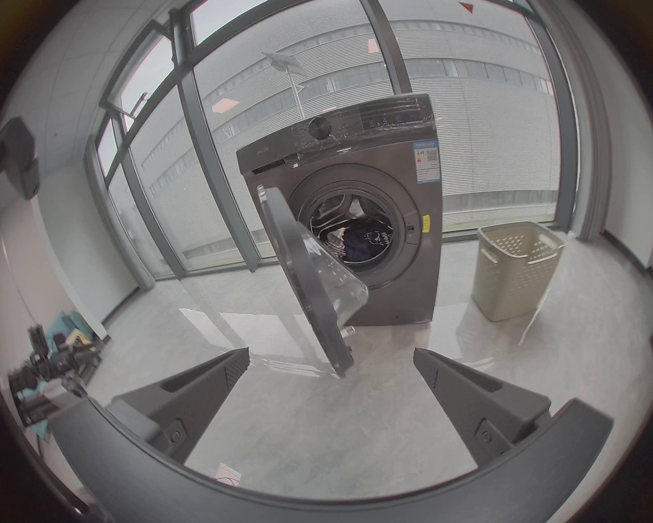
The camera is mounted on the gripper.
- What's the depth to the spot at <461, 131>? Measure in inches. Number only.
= 32.0
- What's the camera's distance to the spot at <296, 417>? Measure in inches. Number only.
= 20.2
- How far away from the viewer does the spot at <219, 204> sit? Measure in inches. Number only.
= 50.9
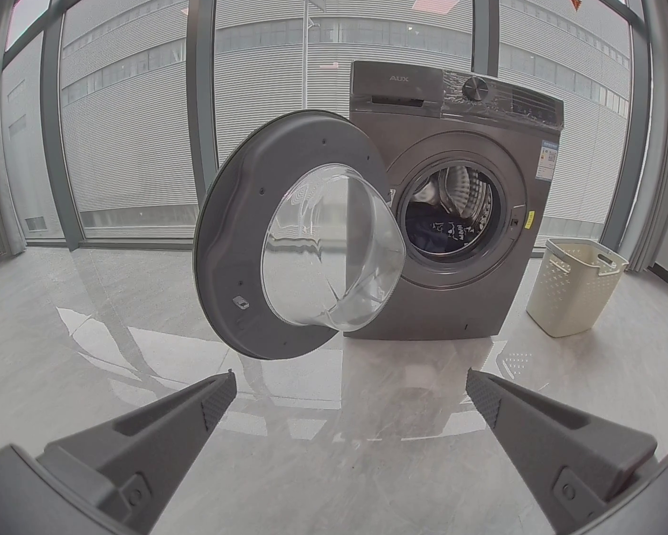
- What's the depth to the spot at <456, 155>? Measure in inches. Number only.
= 20.9
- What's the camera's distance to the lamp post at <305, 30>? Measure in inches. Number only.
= 36.2
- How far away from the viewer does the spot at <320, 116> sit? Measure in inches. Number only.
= 12.8
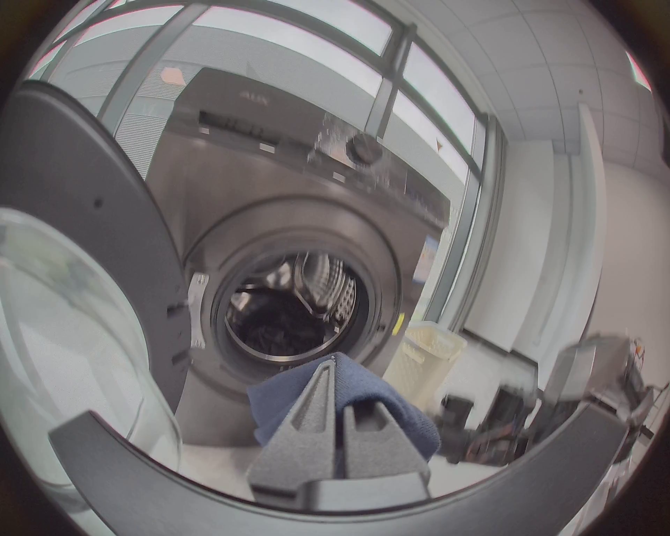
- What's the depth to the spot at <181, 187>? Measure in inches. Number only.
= 7.1
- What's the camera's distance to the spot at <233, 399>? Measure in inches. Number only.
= 11.7
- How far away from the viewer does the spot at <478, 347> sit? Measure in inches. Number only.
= 66.9
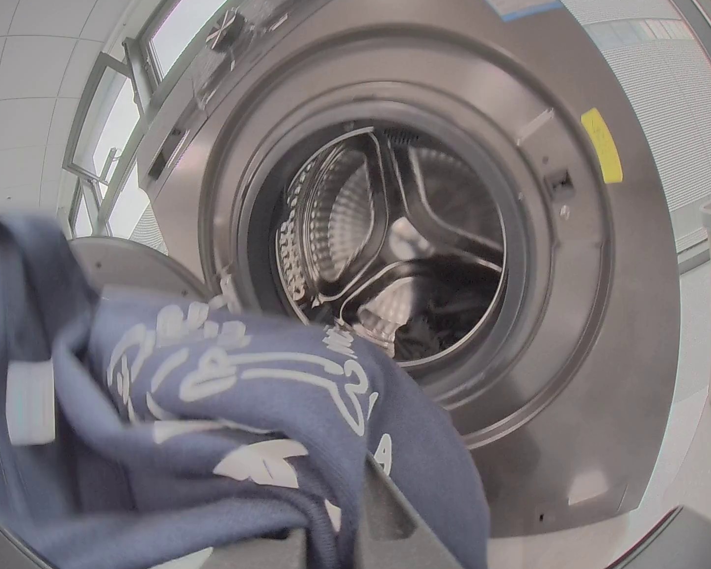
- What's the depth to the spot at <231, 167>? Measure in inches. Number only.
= 11.3
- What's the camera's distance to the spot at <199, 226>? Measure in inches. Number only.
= 13.0
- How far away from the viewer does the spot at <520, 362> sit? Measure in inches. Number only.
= 8.5
